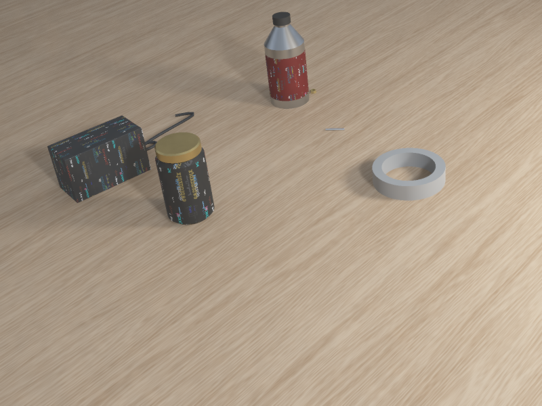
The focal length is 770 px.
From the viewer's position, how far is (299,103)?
1341 mm

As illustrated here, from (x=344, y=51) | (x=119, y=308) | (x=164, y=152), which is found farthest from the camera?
(x=344, y=51)

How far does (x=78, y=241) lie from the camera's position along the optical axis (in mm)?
1079

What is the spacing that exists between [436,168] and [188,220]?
1.165ft

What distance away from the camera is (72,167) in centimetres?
113.3

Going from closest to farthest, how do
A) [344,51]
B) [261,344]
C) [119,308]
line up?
[261,344] < [119,308] < [344,51]

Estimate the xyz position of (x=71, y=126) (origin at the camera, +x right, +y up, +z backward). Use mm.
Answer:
(-355, 135, -1375)

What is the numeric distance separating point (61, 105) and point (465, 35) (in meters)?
0.79

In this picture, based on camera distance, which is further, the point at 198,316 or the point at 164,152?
the point at 164,152

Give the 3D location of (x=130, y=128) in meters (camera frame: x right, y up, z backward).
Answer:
(-0.215, 0.114, -1.181)

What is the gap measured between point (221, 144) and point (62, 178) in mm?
259

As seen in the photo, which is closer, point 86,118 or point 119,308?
point 119,308

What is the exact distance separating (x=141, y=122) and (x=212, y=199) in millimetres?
337

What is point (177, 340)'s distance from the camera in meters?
0.89

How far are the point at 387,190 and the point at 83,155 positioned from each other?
444mm

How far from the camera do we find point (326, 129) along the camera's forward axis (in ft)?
4.14

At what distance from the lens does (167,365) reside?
2.831ft

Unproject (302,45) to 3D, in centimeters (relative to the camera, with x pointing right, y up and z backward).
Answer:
(5.3, 26.4, -129.7)

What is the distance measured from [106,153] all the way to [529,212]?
609 mm

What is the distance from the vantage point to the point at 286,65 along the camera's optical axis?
1.30m

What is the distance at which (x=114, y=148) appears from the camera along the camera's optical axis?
1.16 meters

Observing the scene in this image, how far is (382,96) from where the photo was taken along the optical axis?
4.403 feet

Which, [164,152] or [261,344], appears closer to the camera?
[261,344]
